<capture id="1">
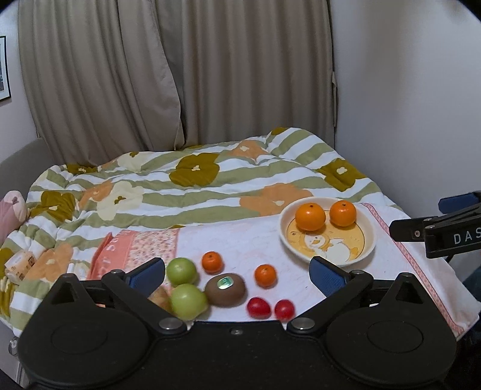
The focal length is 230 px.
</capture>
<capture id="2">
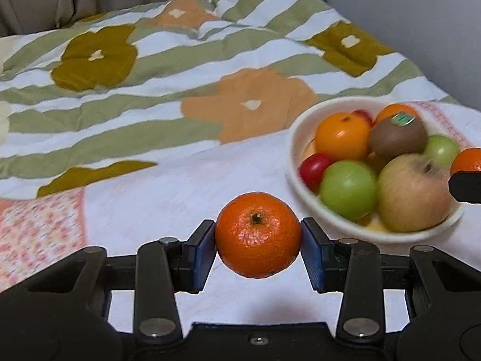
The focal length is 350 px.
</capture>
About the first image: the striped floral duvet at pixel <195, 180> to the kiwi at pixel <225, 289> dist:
77.0 centimetres
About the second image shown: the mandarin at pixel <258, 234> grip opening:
3.6 centimetres
